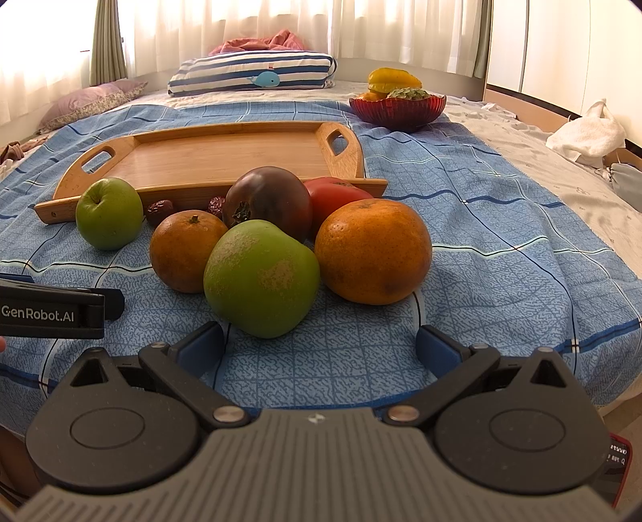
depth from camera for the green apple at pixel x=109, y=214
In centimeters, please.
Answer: 18.0 centimeters.
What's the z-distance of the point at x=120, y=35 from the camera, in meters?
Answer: 1.114 meters.
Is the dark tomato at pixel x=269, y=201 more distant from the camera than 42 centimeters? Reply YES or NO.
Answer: NO.
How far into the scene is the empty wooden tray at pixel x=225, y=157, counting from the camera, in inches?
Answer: 13.6 inches.
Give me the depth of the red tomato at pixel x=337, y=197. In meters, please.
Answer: 0.202 meters.
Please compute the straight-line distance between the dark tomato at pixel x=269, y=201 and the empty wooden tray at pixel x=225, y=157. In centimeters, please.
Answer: 21.0 centimeters.
